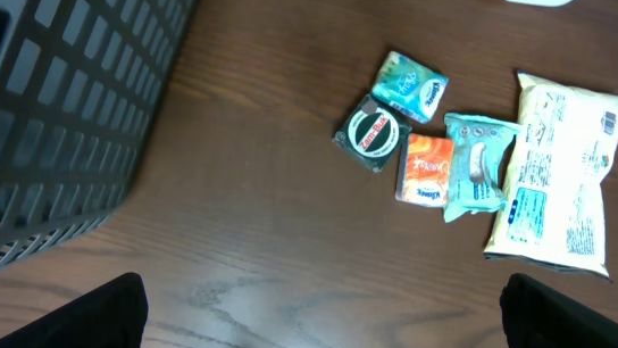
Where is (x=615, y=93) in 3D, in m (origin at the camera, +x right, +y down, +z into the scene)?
(0.381, -0.100, 0.440)

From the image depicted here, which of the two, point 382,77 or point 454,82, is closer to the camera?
point 382,77

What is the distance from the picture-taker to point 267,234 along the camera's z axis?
41.4 cm

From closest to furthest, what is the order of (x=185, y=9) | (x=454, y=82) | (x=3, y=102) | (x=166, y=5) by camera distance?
(x=3, y=102)
(x=166, y=5)
(x=185, y=9)
(x=454, y=82)

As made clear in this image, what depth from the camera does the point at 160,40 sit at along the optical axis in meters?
0.330

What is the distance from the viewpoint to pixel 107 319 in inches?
3.21

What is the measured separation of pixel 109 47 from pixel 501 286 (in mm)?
452

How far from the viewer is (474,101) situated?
433 millimetres

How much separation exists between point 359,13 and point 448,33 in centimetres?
11.0

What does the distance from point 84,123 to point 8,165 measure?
0.066m

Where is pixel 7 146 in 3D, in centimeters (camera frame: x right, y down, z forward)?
(-14.8, -1.4, 18.4)

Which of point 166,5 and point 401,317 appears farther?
point 401,317

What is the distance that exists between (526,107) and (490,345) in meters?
0.274

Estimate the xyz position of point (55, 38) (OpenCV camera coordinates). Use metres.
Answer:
(-0.131, -0.070, 0.191)

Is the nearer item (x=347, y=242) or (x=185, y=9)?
(x=185, y=9)

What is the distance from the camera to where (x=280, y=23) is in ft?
1.404

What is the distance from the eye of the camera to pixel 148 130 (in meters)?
0.396

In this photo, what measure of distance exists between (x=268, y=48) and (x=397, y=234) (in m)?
0.261

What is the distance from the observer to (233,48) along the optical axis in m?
0.424

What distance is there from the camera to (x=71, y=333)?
0.071 m

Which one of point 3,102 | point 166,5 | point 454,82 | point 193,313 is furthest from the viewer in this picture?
point 454,82

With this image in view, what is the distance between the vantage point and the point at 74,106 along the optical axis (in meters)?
0.231

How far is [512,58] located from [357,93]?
199 mm
